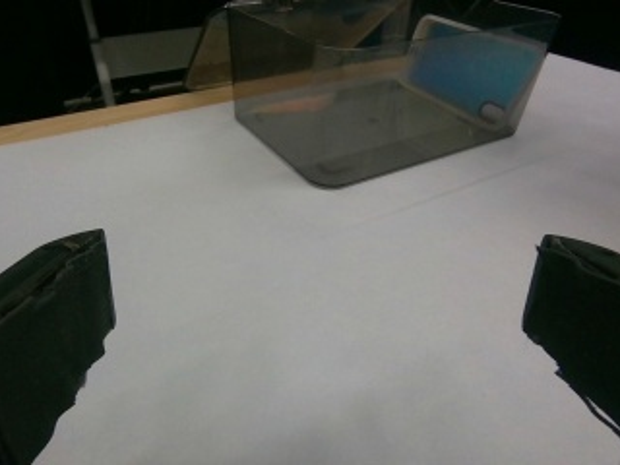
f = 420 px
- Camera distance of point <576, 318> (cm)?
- 7.9 cm
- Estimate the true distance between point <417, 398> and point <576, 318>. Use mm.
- 119 mm
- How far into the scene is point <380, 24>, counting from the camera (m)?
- 0.454 m
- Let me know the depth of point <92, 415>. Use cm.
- 16.4 cm
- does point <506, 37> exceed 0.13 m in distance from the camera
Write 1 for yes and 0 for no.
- 1
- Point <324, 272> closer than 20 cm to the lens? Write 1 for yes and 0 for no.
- 0
